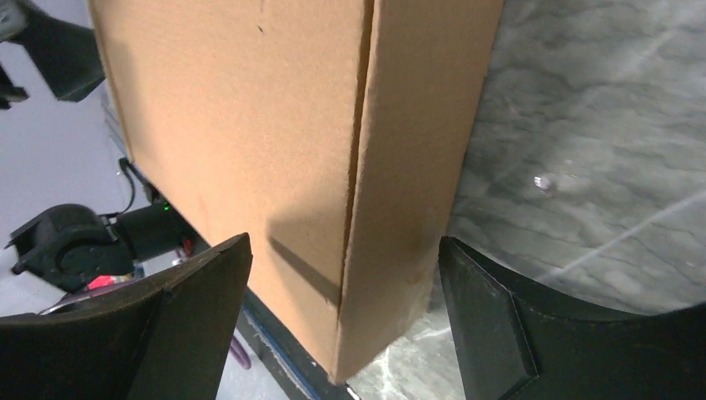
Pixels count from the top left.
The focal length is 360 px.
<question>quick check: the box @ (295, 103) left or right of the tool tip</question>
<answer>Left, that's it.</answer>
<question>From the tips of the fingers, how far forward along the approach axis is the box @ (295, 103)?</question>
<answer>Approximately 1.3 centimeters.</answer>
